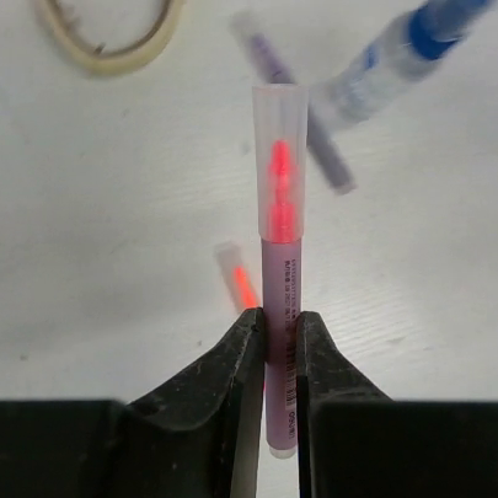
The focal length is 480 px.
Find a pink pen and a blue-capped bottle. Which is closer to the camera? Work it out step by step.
Pink pen: pixel (278, 103), depth ≈ 11.2 cm
Blue-capped bottle: pixel (403, 54), depth ≈ 21.7 cm
Depths: 11.2 < 21.7
Answer: pink pen
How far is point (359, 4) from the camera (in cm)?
29.9
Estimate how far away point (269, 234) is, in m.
0.13
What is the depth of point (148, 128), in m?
0.27
